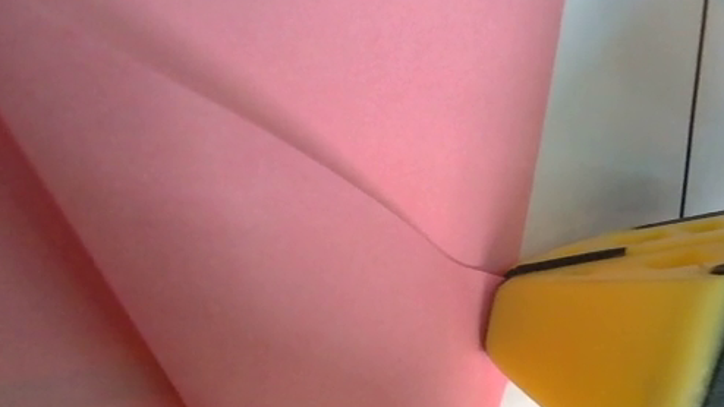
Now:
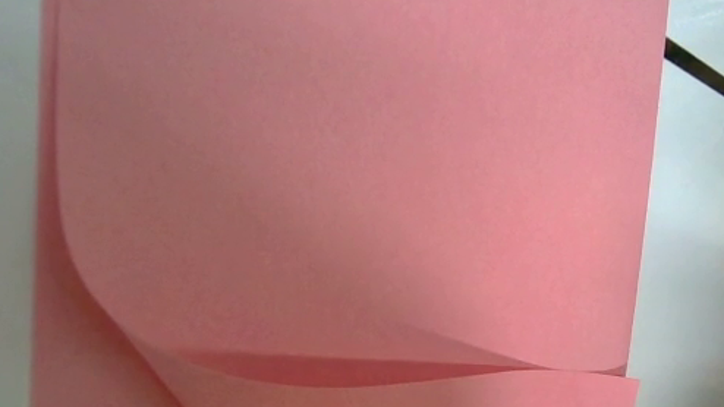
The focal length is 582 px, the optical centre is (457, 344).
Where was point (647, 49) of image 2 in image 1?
out of view
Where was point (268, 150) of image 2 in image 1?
out of view
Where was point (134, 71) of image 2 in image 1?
out of view
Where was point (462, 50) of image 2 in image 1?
out of view
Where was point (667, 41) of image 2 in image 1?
out of view
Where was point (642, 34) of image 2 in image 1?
out of view
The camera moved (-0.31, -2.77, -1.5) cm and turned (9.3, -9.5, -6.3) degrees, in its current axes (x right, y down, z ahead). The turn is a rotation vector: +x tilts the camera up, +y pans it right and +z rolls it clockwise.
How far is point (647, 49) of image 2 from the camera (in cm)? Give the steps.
Match in image 1: out of view, so can't triangulate
Depth by eye: about 10.9 cm
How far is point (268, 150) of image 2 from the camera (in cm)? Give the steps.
Match in image 1: out of view, so can't triangulate
Depth by eye: about 6.8 cm
